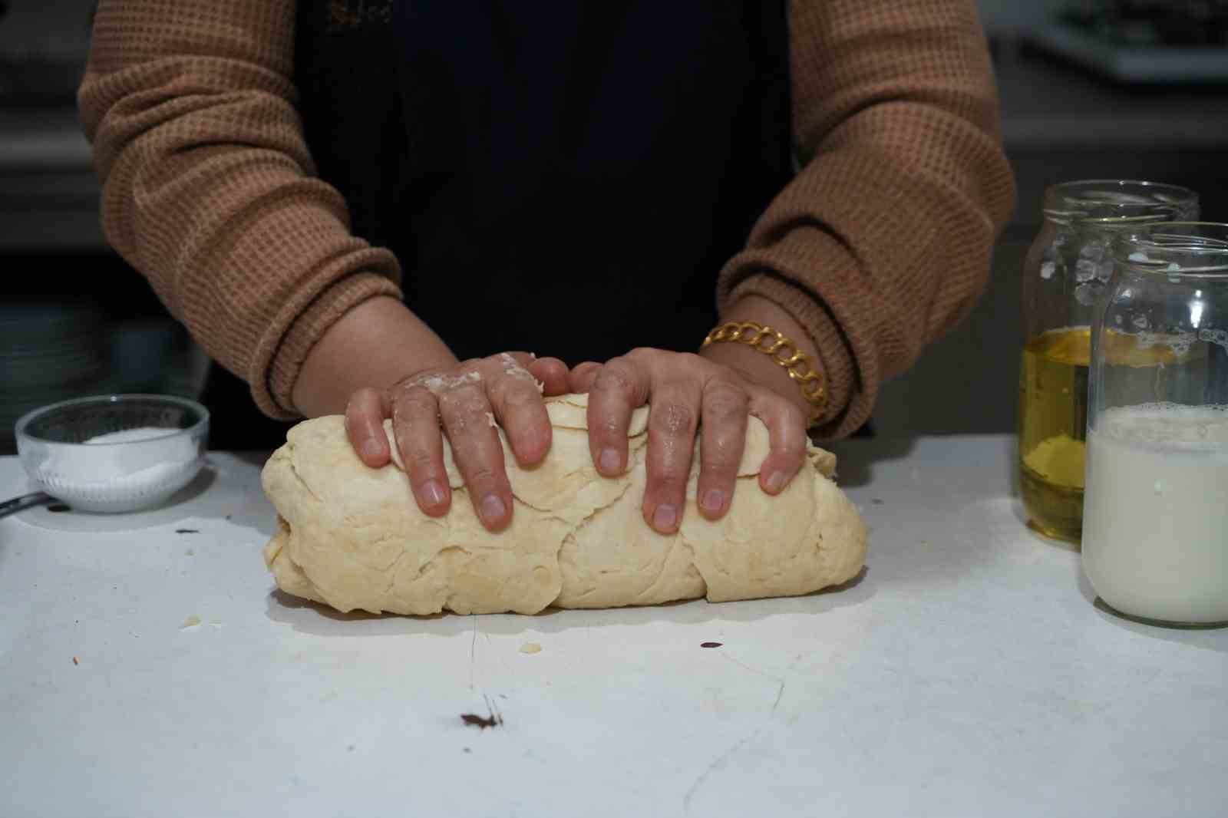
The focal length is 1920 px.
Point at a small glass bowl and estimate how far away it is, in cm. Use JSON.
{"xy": [114, 458], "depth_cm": 99.8}
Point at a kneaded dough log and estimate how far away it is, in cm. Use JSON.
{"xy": [548, 529], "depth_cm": 89.7}
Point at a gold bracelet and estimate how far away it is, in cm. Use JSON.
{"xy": [780, 356], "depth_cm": 100.0}
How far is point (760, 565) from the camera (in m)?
0.905
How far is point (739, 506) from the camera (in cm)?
90.7
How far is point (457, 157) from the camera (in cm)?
108.5
